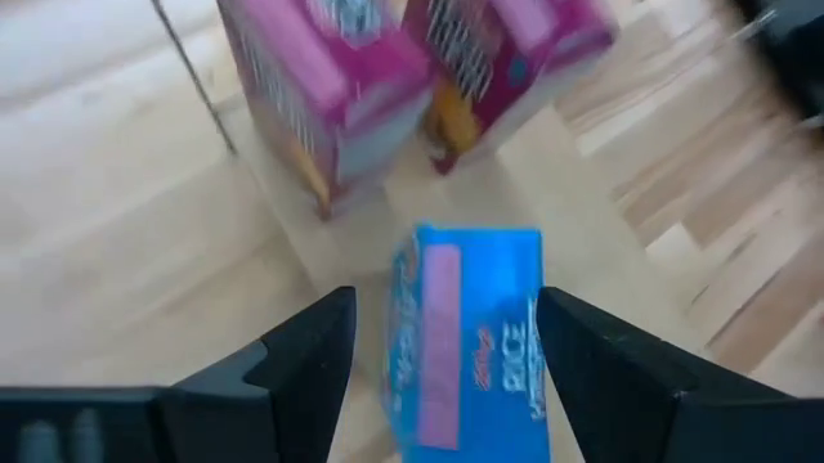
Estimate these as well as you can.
Input: Operator question: how far should I jog the arm left/right and up/down to center on the light blue box near [470, 340]? (Unit: cm) Use a full sentence.
Output: Aligning the claw with the light blue box near [470, 340] in the gripper's frame takes 0.5 centimetres right and 1.1 centimetres down.
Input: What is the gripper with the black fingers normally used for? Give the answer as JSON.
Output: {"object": "gripper", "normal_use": "grasping and holding objects"}
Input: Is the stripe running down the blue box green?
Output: No, the stripe on the blue box is pink.
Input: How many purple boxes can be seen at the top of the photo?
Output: There are two purple boxes at the top.
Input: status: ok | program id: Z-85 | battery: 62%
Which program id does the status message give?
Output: Z-85
